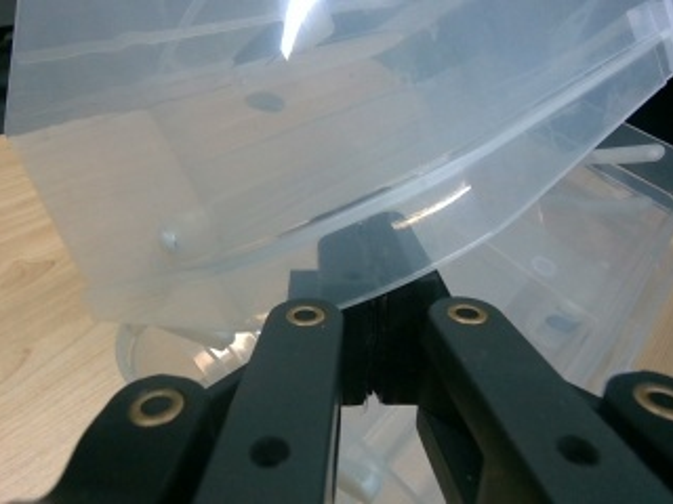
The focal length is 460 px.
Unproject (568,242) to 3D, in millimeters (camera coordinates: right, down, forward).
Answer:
(228, -9, 453)

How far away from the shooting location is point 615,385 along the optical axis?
0.208ft

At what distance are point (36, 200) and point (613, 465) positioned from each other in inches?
17.33

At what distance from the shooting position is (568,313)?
39.1cm

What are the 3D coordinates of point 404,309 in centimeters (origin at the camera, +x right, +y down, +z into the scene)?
(1.3, 1.1, 8.8)

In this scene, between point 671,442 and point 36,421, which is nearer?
point 671,442

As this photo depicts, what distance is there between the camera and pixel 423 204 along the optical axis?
9.5cm

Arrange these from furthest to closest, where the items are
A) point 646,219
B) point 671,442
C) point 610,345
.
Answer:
point 646,219 > point 610,345 > point 671,442

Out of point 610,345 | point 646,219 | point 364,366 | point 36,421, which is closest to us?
point 364,366

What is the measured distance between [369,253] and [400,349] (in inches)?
0.77

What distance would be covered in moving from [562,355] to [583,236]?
161mm

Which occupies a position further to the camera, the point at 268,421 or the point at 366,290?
the point at 366,290

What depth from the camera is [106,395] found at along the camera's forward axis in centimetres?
27.9

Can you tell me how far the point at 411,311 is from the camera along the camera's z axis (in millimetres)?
87

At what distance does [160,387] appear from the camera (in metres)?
0.06

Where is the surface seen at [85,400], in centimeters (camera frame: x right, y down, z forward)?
(-15.5, 9.1, 27.4)

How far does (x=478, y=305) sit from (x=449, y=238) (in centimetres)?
1.9

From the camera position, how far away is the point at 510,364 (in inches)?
2.56

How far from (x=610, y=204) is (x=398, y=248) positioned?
20.46 inches

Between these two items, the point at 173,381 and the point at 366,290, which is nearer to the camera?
the point at 173,381

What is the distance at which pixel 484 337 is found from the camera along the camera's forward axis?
0.07m

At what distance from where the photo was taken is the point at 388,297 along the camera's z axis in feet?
0.30

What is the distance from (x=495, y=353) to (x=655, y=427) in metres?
0.02
